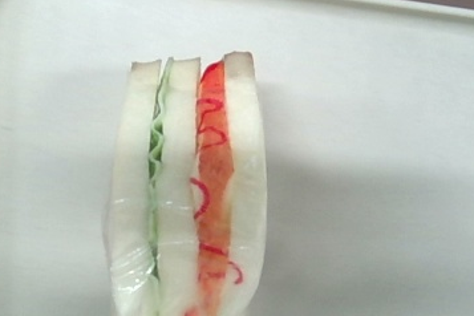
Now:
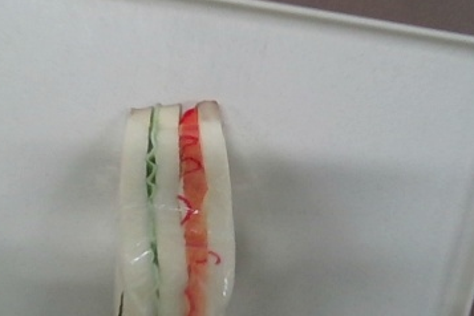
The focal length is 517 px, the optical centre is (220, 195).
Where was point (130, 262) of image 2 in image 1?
moved
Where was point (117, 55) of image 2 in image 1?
[312, 70]
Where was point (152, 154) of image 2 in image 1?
moved
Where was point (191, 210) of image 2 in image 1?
moved
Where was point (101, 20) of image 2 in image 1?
[298, 33]
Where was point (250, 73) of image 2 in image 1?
[453, 89]
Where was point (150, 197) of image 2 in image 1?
moved
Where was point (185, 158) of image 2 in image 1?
moved
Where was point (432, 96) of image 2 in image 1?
out of view
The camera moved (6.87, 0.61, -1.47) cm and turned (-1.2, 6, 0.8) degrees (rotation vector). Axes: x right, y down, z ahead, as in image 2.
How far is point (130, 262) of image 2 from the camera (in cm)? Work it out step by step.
Same point in image 1: it moved, so can't triangulate
Depth: about 22.7 cm
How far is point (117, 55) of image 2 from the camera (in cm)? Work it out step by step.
Same point in image 1: (312, 70)
Lens distortion: small
Without the rotation = (312, 70) rotated by (1.2, -6, -0.8) degrees = (255, 59)
Shift in x = 255 - 117 = 138 px
Pixels from centre = 255 - 220 = 35 px
Depth = (focal length * move right - pixels from centre * move ahead) / shift = (517 * 6.87 - 35 * (-1.47)) / 138 = (3551.79 - (-51.45)) / 138 = 3603.24 / 138 = 26.1 cm
